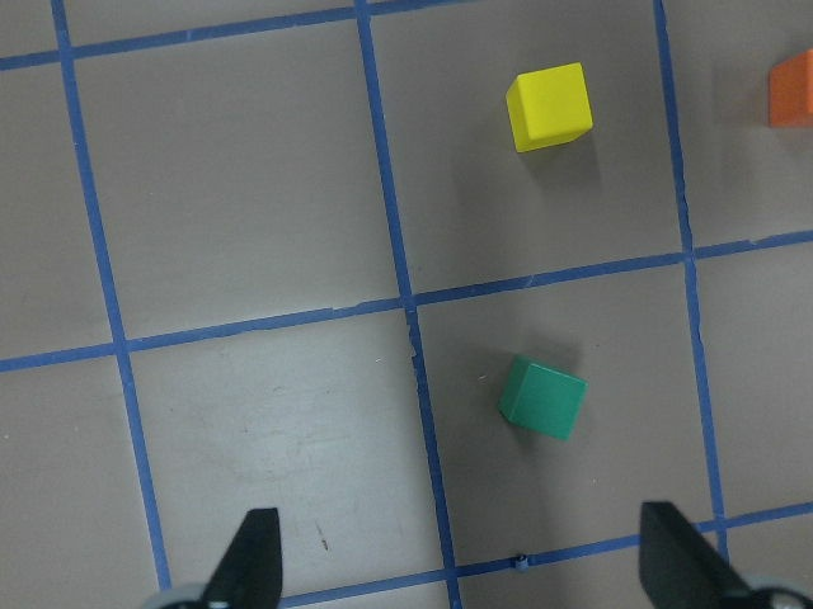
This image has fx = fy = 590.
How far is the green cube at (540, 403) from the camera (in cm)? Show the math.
True size ≈ 4.8 cm
Edges: (531, 430), (552, 370)
Apparent size = √((552 - 531)² + (430 - 370)²) = 64 px
Distance from the camera = focal length × true size / apparent size = 590 × 4.8 / 64 = 44.2 cm
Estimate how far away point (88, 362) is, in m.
0.481
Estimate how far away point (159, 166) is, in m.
0.474
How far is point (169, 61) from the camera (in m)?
0.470
